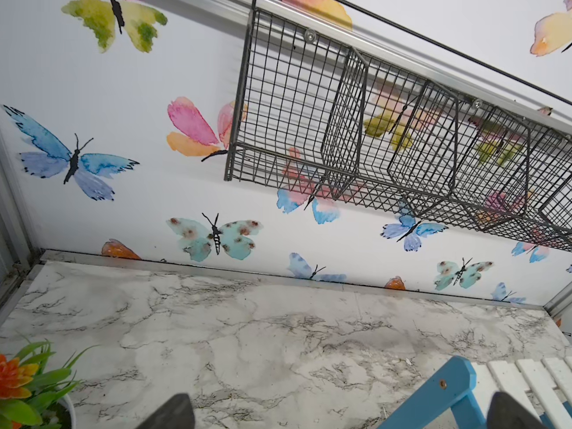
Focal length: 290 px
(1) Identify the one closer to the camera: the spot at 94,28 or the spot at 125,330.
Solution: The spot at 94,28
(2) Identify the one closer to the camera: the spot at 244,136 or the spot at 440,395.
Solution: The spot at 440,395
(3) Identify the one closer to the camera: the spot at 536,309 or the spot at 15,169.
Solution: The spot at 15,169
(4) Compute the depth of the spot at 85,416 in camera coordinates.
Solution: 36 cm
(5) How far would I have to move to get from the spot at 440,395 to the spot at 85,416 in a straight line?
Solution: 39 cm
